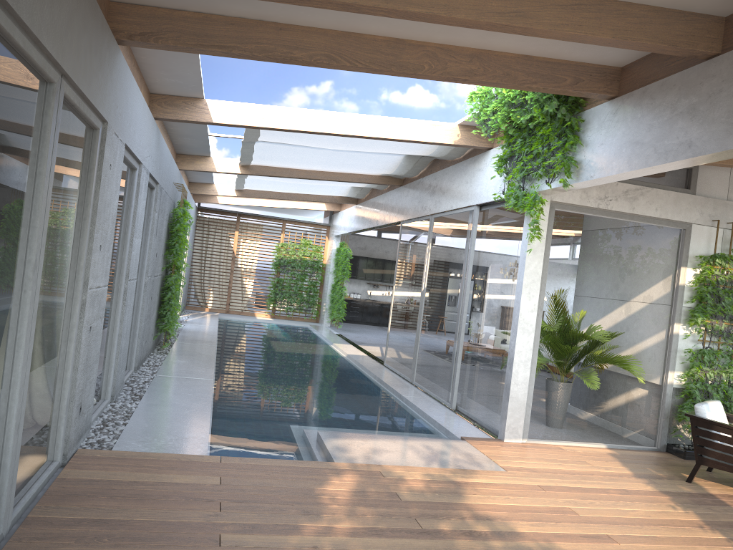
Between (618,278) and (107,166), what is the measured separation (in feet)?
17.8

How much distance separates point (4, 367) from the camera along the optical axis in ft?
10.4

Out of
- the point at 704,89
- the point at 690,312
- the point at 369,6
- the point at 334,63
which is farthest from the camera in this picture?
the point at 690,312

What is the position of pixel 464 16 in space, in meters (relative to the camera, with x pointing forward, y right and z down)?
(3.99, 0.61, -1.63)

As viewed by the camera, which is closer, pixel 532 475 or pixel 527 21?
pixel 527 21

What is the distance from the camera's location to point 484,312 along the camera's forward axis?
798cm

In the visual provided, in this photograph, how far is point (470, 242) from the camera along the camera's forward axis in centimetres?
845

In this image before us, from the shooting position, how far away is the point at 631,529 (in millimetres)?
4594

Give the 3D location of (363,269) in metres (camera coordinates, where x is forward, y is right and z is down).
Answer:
(21.70, -0.09, -0.18)

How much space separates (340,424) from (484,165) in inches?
149

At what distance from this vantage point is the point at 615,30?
4.22 m

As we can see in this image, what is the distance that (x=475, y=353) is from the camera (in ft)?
26.6

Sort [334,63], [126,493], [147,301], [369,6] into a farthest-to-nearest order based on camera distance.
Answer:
[147,301], [334,63], [126,493], [369,6]

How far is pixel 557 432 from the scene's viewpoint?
23.1 feet

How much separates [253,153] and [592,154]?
5990 millimetres

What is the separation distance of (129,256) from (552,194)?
454 centimetres

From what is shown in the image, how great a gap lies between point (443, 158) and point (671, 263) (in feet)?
12.0

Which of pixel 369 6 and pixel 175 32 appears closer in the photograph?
pixel 369 6

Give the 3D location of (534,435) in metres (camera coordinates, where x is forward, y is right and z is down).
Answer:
(6.98, 1.85, 1.77)

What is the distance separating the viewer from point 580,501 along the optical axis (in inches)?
201

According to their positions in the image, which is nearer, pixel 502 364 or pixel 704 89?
pixel 704 89

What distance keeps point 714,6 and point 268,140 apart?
5871 mm

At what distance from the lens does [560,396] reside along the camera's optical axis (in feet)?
23.1
